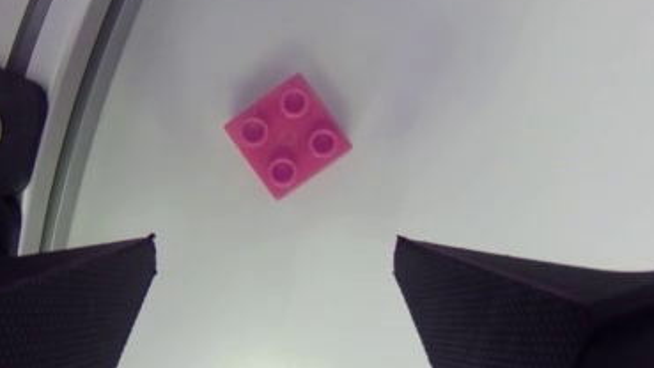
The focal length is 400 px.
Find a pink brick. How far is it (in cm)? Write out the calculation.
Location: (288, 135)
Opposite edges: (260, 97), (314, 174)
Span in pixels = √((314 − 260)² + (174 − 97)²) = 94 px
Physical span ≈ 3.2 cm
Depth = focal length × physical span / span in pixels = 400 × 3.2 / 94 = 13.6 cm
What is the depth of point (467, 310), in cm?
6.8
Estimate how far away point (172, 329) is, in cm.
15.8
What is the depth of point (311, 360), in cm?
15.7
